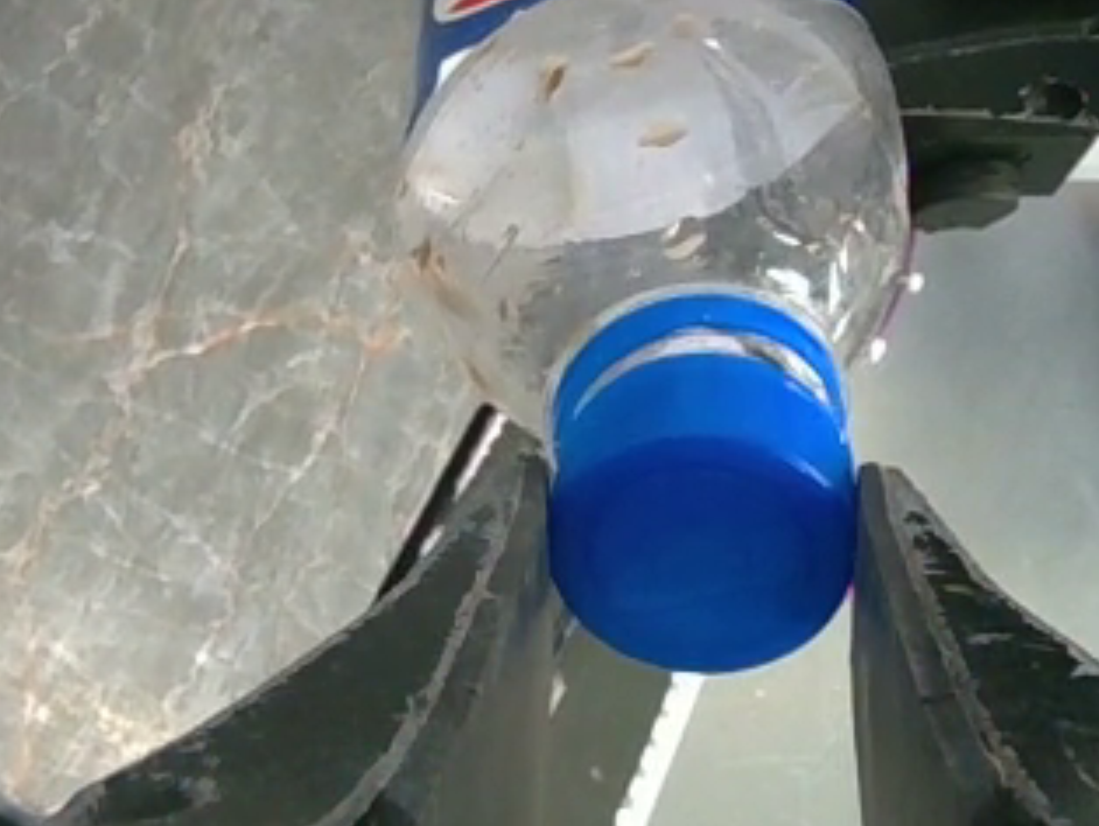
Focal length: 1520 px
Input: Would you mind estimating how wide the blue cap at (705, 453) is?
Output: ~2.7 cm
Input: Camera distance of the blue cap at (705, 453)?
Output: ~13.4 cm
